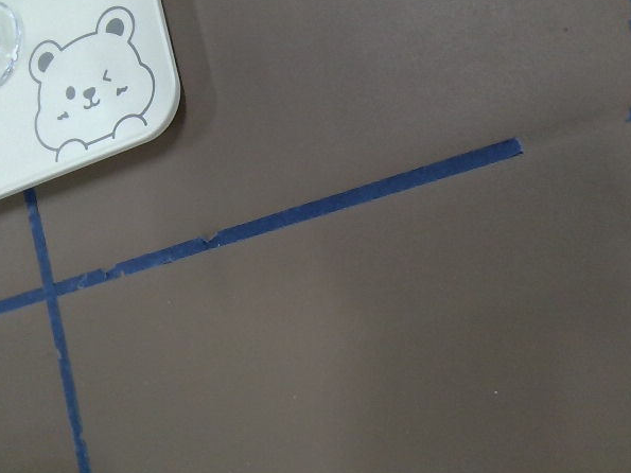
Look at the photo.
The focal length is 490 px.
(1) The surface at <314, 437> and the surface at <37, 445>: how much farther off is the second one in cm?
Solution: 5.7 cm
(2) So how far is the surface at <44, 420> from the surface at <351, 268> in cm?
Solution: 25.0 cm
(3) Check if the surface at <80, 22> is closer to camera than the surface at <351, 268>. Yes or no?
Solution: no
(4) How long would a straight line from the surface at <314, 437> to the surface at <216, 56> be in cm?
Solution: 24.7 cm
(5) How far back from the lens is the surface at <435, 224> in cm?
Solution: 27.7 cm
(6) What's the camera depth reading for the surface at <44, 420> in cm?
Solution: 34.9 cm
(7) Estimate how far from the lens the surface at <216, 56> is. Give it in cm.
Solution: 32.0 cm
